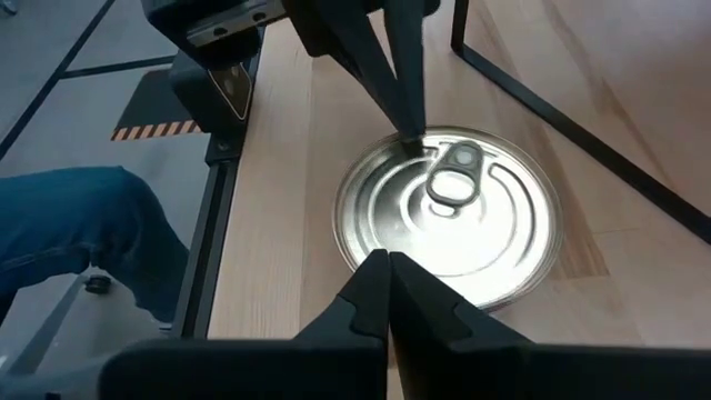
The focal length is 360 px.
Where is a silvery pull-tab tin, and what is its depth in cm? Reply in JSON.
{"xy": [456, 206], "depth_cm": 13.1}
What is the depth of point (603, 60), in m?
0.229
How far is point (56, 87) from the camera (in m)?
1.849
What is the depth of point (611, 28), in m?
0.244
